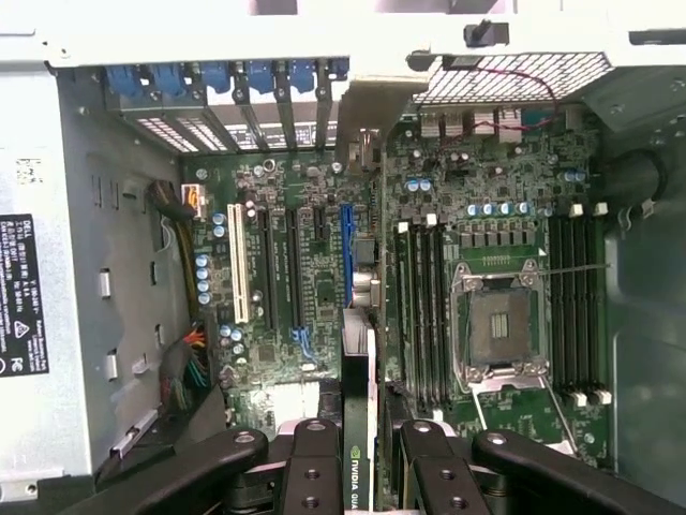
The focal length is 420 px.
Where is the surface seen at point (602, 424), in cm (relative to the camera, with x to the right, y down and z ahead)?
(21.5, 13.3, 34.4)

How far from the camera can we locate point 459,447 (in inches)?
4.07

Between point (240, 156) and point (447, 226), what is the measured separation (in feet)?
0.541

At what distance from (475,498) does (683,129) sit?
288 mm

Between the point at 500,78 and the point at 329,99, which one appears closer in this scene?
the point at 329,99

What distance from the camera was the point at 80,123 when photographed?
17.9 cm

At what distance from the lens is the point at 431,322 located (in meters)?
0.327

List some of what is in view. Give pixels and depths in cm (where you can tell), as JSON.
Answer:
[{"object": "green motherboard", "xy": [311, 322], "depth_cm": 32.1}, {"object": "thin black gpu card", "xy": [356, 451]}]

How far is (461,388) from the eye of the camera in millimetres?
331

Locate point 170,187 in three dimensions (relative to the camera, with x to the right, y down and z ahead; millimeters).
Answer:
(-119, -52, 292)

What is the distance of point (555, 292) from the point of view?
0.331 metres

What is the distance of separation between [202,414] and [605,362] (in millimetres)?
312

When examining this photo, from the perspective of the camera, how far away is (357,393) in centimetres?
13.1

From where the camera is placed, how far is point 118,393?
0.657 feet

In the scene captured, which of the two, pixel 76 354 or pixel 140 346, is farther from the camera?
pixel 140 346

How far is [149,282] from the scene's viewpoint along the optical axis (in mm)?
249

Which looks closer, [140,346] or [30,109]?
[30,109]

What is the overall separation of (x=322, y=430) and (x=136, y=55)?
0.503ft
